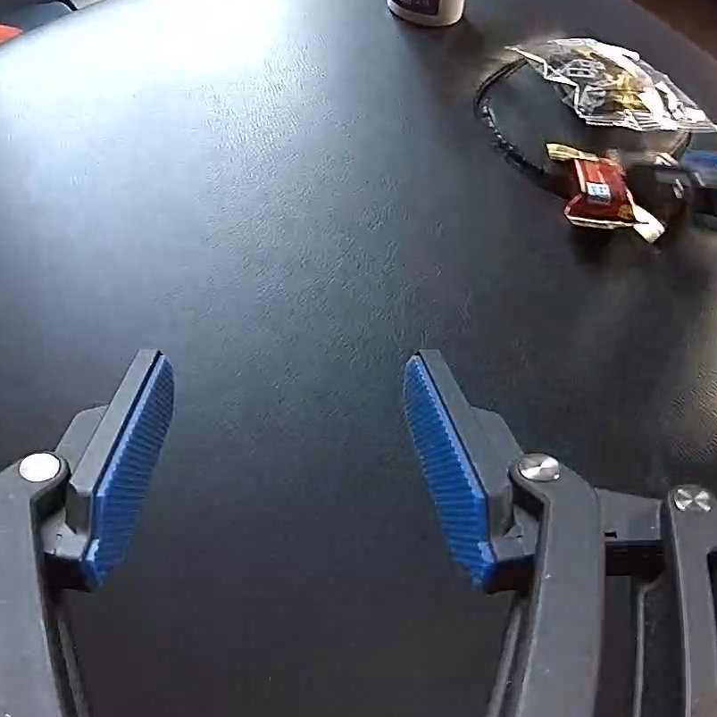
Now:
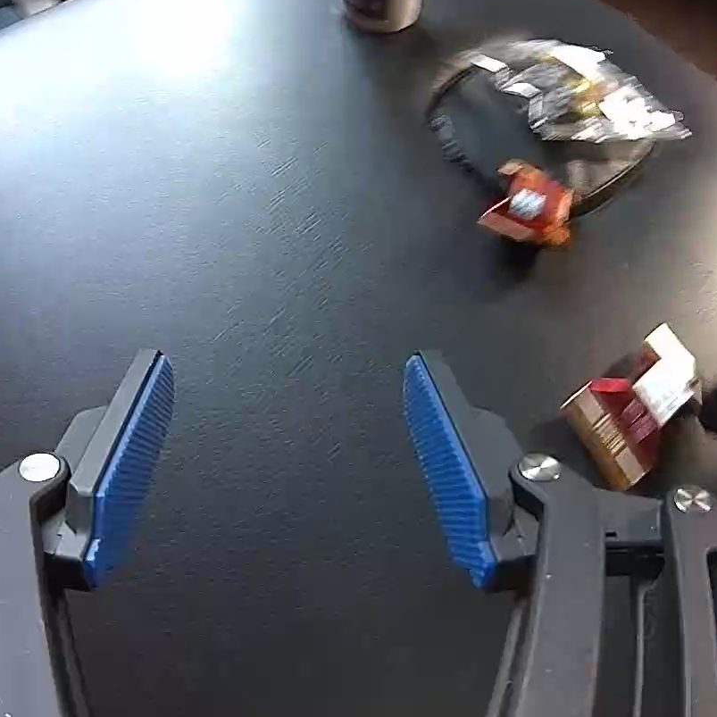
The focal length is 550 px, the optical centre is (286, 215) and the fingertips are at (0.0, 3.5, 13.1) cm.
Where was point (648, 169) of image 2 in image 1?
[683, 160]
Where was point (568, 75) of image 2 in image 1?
[608, 69]
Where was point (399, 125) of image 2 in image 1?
[447, 114]
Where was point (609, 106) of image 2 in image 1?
[647, 99]
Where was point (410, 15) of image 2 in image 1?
[458, 11]
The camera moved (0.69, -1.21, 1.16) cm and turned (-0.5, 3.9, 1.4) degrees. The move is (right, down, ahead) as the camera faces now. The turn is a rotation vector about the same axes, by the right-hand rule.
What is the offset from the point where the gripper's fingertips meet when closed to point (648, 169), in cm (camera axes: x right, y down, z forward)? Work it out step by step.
Same point in image 1: (683, 160)
Lens distortion: too large to triangulate
Depth ≈ 25.0 cm
Right of the camera ≈ 19.6 cm
Down from the camera ≈ -2.5 cm
From the fingertips = (right, down, depth) - fingertips = (19.6, -2.5, 25.0) - (0.0, 3.5, 13.1) = (19.6, -6.0, 11.9) cm
Between the fingers? no
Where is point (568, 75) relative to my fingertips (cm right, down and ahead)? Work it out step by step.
Same point in image 1: (608, 69)
Lens distortion: too large to triangulate
Depth ≈ 26.5 cm
Right of the camera ≈ 15.4 cm
Down from the camera ≈ -7.6 cm
From the fingertips = (right, down, depth) - fingertips = (15.4, -7.6, 26.5) - (0.0, 3.5, 13.1) = (15.4, -11.1, 13.4) cm
Between the fingers? no
